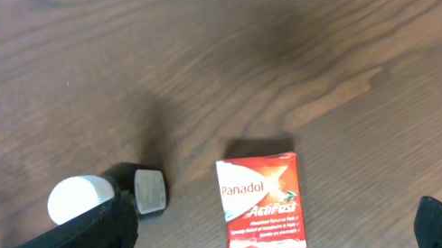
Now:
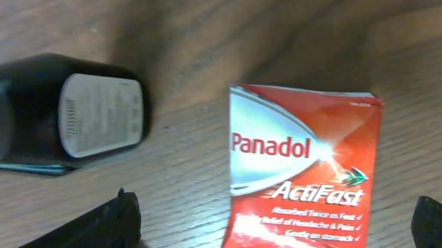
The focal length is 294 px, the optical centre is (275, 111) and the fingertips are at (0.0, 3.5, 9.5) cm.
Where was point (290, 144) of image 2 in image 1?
[253, 186]
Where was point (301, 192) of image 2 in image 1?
[263, 210]
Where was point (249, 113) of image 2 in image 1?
[228, 173]
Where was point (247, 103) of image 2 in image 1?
[226, 168]
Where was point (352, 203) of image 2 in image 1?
[291, 210]
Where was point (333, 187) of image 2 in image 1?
[280, 203]
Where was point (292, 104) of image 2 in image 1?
[250, 164]
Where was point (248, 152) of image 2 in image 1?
[231, 194]
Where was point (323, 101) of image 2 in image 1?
[265, 160]
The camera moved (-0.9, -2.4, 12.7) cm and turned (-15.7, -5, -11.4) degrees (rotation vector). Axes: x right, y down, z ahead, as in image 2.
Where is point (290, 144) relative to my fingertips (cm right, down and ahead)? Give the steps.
Match in image 1: (253, 186)
Lens distortion: small
With the camera's turn undone = (253, 186) rotated by (15.7, 5, 11.4) degrees = (273, 101)
Disparity in y = 101 − 144 = -43 px
Pixels from centre = 101 − 111 = -10 px
Depth = (focal length × move down − pixels from centre × move ahead) / disparity = (294 × (-2.4) − (-10) × 12.7) / (-43) = (-705.6 − (-127)) / (-43) = -578.6 / (-43) = 13.5 cm
Right of the camera = (x − centre x) × depth / focal length = (290 − 275) × 13.5 / 294 = 0.7 cm
Down from the camera = (y − centre y) × depth / focal length = (144 − 111) × 13.5 / 294 = 1.5 cm
Offset = (right, down, depth) − fingertips = (0.7, 1.5, 13.5) − (0.0, 3.5, 9.5) = (0.7, -2.0, 4.0) cm
Between the fingers? no
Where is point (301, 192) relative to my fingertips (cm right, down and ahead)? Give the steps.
Match in image 1: (263, 210)
Lens distortion: small
With the camera's turn undone = (263, 210) rotated by (15.7, 5, 11.4) degrees = (278, 125)
Disparity in y = 125 − 192 = -67 px
Pixels from centre = 125 − 111 = 14 px
Depth = (focal length × move down − pixels from centre × move ahead) / disparity = (294 × (-2.4) − 14 × 12.7) / (-67) = (-705.6 − 177.8) / (-67) = -883.4 / (-67) = 13.2 cm
Right of the camera = (x − centre x) × depth / focal length = (301 − 275) × 13.2 / 294 = 1.2 cm
Down from the camera = (y − centre y) × depth / focal length = (192 − 111) × 13.2 / 294 = 3.6 cm
Offset = (right, down, depth) − fingertips = (1.2, 3.6, 13.2) − (0.0, 3.5, 9.5) = (1.2, 0.1, 3.7) cm
Between the fingers? no
